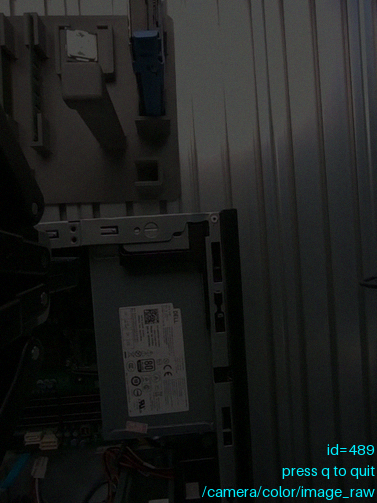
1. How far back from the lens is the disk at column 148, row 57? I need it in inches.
8.9 inches.
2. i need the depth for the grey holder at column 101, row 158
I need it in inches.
14.3 inches.
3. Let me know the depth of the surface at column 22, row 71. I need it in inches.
14.1 inches.
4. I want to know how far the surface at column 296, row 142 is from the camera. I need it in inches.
14.9 inches.
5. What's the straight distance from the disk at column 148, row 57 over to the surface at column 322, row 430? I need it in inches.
17.7 inches.
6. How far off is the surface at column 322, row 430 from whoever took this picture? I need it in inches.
15.2 inches.
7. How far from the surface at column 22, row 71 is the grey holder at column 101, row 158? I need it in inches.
5.4 inches.
